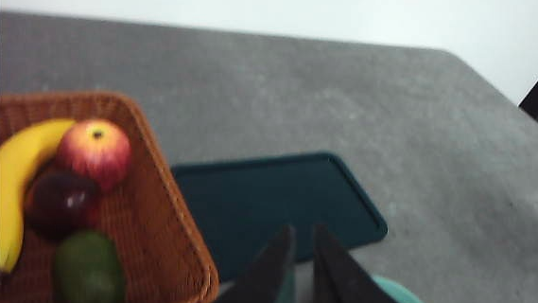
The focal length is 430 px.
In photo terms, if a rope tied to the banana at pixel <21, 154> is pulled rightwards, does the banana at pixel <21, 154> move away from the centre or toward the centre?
toward the centre

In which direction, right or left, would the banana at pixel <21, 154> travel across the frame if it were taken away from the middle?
left

